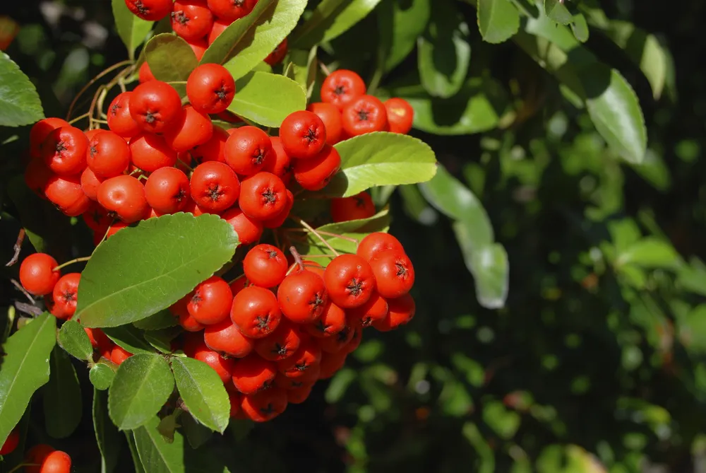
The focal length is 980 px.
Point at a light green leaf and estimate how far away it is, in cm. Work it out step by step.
Pixel: (151, 266)
Opposite edges: (76, 309), (230, 225)
Size in the image = √((230 − 76)² + (309 − 225)²) = 175 px
True size ≈ 2.7 cm
Distance = focal length × true size / size in the image = 980 × 2.7 / 175 = 15.1 cm
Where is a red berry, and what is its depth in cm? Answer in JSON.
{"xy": [302, 297], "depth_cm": 14.7}
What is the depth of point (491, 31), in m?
0.17
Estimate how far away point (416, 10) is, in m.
0.19
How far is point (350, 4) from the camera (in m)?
0.18
